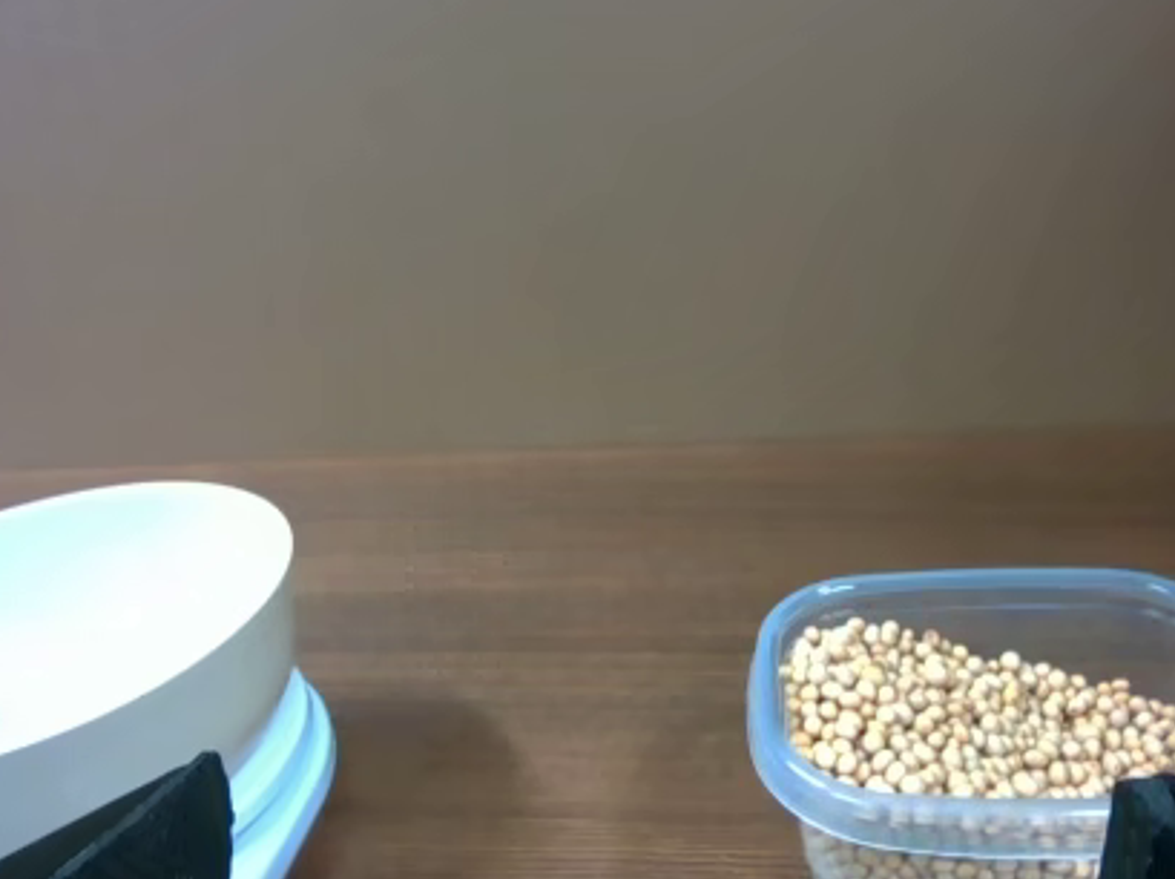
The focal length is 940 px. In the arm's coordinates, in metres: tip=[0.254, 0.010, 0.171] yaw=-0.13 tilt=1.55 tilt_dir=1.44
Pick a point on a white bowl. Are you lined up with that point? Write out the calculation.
White bowl: at (24, 662)
Going straight down, the gripper lands: below the picture
Error right in the picture ≈ -0.268 m
Error up in the picture ≈ 0.224 m
Picture right, in the arm's axes = (cos(yaw), sin(yaw)) = (cos(-0.13), sin(-0.13)) = (0.992, -0.130)
Picture up, in the arm's axes = (-sin(yaw), cos(yaw)) = (0.130, 0.992)
Move = error right · picture right + error up · picture up = -0.268 · (0.992, -0.130) + 0.224 · (0.130, 0.992) = (-0.237, 0.257) m
Target = tip + move = (0.254, 0.010) + (-0.237, 0.257) = (0.017, 0.267) m
Distance to move = √((-0.237)² + 0.257²) = 0.350 m
Lined up (within 0.02 m)? 0.350 ≥ 0.02, so no
